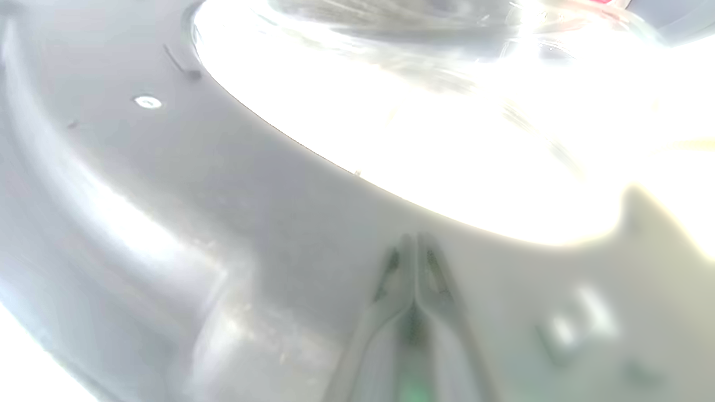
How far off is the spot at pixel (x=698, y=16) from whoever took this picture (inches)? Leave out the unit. 7.9
